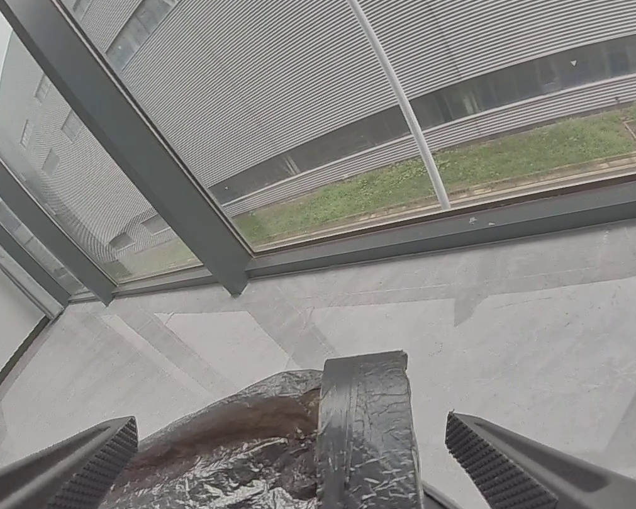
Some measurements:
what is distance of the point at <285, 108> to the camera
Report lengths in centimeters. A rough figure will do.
~79 centimeters.
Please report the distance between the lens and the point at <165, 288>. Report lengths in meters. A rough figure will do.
~1.62 meters.
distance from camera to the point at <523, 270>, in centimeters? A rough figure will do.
~66 centimeters.
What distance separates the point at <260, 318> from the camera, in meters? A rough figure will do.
~1.02 meters.
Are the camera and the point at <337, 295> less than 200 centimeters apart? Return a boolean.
True
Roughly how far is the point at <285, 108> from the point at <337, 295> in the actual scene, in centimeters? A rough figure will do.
~53 centimeters.
